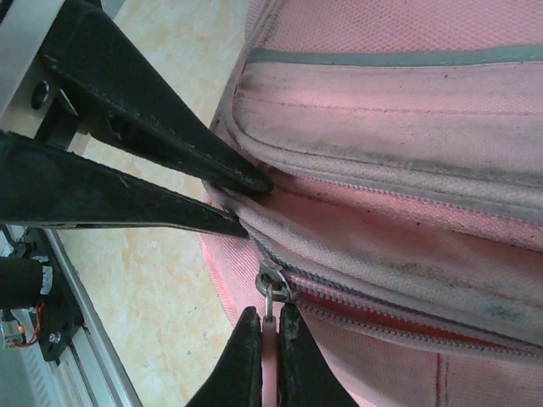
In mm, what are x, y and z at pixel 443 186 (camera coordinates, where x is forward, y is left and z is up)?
(128, -67, 7)

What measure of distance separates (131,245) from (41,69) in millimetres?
310

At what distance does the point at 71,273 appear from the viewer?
0.412 meters

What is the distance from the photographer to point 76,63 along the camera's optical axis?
88mm

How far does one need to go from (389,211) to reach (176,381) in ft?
0.847

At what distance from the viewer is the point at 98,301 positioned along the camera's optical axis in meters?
0.376

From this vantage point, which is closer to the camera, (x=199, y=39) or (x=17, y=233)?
(x=199, y=39)

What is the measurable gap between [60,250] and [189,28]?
333 mm

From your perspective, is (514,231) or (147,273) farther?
(147,273)

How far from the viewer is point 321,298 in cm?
12.3

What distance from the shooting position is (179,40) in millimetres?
415

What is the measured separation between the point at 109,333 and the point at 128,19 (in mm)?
441

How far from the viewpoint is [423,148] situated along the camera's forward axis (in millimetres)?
139

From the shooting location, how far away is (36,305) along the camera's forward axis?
0.402 m

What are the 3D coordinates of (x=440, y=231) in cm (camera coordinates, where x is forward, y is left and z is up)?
(13.2, -6.7, -1.1)

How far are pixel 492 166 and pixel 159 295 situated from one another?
303mm

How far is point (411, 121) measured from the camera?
0.484ft

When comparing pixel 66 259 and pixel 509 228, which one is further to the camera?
pixel 66 259

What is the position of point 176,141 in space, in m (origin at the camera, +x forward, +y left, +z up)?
(0.108, 0.031, 0.020)

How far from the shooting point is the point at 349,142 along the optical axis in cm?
15.4

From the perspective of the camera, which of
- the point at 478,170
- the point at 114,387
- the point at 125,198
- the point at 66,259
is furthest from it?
the point at 66,259

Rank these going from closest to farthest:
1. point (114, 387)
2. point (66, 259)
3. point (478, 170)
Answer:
point (478, 170), point (114, 387), point (66, 259)
